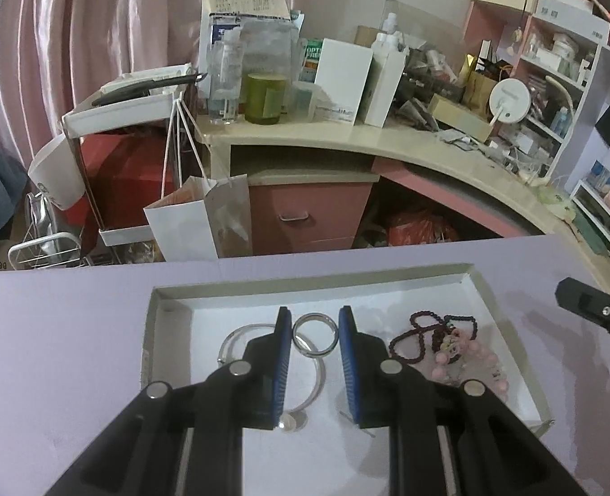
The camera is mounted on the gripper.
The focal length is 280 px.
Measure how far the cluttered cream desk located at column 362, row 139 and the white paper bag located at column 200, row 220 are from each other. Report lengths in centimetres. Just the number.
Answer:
35.3
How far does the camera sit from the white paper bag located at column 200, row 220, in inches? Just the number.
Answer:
16.9
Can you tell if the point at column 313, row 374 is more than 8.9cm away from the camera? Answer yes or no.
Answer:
yes
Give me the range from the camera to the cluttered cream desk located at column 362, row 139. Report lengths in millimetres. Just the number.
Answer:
529
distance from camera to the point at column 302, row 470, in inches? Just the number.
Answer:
5.1
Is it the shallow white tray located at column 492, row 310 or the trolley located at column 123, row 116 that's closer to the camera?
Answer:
shallow white tray
